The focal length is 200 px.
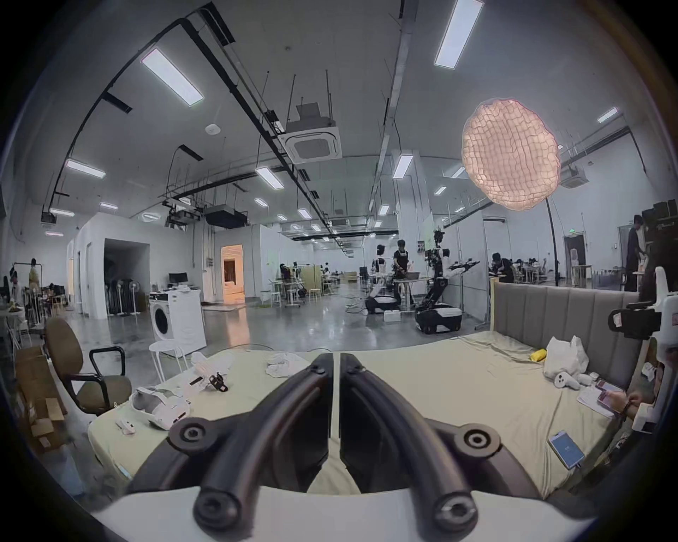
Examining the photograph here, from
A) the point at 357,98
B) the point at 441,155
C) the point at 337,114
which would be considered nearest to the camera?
the point at 357,98

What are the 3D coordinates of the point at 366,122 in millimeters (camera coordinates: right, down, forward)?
(755, -4257, 4644)

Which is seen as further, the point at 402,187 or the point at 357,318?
the point at 402,187

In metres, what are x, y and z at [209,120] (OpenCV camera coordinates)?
(-3.438, -4.014, 3.530)

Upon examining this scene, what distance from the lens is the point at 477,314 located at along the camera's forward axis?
2.800 m

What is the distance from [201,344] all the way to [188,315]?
47.1 cm

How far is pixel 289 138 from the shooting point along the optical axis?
282.8 centimetres

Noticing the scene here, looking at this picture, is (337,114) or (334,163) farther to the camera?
(334,163)

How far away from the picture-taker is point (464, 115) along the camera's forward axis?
3.715m

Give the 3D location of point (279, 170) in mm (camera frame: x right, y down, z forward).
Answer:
(-1527, -2598, 4566)

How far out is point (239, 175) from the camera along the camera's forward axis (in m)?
4.566

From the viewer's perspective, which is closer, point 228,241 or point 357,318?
point 357,318

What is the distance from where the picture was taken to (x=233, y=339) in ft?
9.700

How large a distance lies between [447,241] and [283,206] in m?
6.166

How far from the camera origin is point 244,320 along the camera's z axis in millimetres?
4315

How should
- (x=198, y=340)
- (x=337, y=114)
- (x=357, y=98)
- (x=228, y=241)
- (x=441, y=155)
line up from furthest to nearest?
(x=228, y=241) → (x=441, y=155) → (x=337, y=114) → (x=357, y=98) → (x=198, y=340)

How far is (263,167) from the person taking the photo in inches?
154.18

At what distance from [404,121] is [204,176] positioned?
7.174m

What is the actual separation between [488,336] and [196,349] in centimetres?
321.3

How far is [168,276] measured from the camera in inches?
207.08

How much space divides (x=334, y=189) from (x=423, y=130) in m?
4.378

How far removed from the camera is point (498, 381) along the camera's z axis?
585mm

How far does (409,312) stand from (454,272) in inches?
65.26
